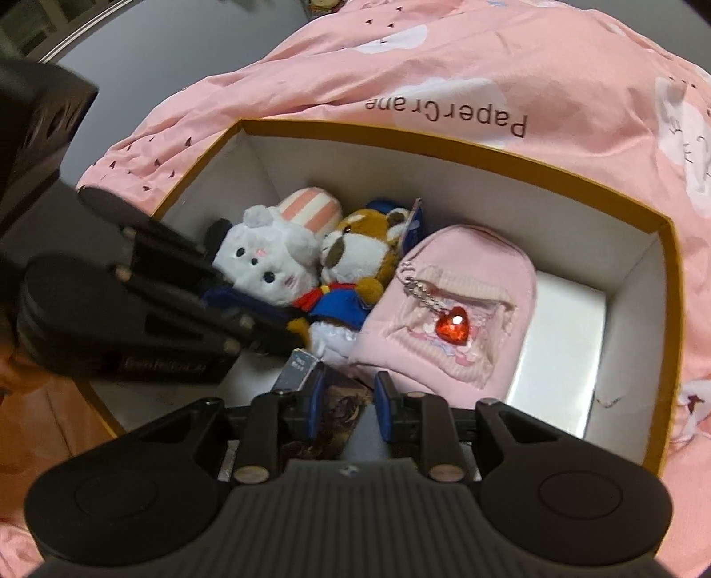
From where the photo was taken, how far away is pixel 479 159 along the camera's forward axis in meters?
0.160

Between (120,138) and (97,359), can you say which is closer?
(97,359)

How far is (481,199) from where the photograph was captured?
0.601ft

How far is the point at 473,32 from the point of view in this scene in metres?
0.288

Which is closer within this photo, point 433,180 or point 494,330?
point 494,330

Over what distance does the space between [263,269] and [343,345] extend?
0.071 m

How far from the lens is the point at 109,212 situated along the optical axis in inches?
5.25

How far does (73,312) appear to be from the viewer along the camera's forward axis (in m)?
0.072

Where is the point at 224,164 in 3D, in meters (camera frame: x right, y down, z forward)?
(-0.094, -0.101, 0.222)

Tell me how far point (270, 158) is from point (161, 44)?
1.330 m

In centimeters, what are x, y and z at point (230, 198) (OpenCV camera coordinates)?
(-9.4, -8.0, 24.2)

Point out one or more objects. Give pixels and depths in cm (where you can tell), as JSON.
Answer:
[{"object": "illustrated card pack", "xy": [340, 407]}, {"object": "flat white insert", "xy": [560, 347], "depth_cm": 17.6}, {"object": "pink mini backpack", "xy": [458, 307], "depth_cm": 17.7}, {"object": "silver photo-card box", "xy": [300, 367]}, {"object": "open cardboard box", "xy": [445, 147], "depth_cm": 16.5}, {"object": "dark slim box", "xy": [367, 434]}]

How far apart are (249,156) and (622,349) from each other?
295 mm

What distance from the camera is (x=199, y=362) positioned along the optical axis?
11.0cm

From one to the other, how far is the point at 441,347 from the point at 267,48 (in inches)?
72.67

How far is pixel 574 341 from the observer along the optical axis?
0.175 m

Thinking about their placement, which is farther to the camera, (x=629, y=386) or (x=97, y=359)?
(x=629, y=386)

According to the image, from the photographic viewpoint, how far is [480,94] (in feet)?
0.856
